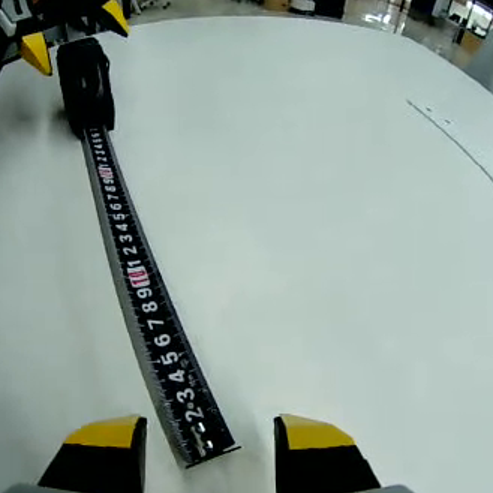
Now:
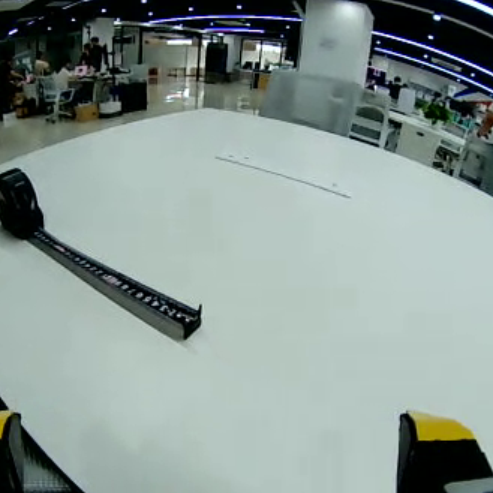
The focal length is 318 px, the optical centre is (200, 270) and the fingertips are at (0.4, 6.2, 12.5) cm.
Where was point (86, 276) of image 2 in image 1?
[103, 218]
